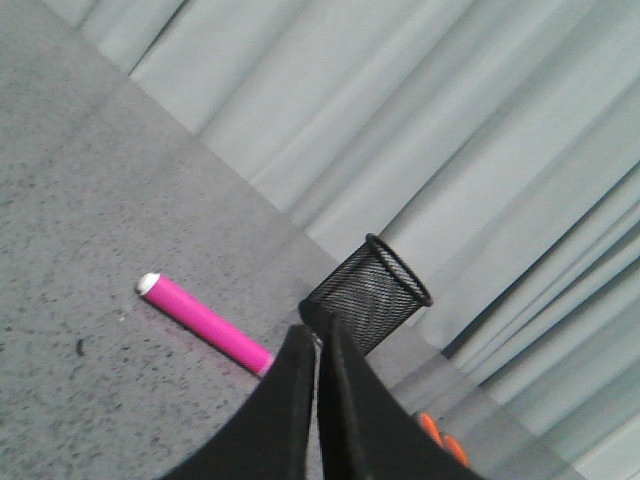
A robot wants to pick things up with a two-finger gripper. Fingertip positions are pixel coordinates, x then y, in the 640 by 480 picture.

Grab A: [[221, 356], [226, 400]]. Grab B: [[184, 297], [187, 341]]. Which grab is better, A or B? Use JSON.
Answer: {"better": "B", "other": "misses"}

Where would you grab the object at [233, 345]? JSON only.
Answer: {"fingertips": [[174, 347], [181, 284]]}

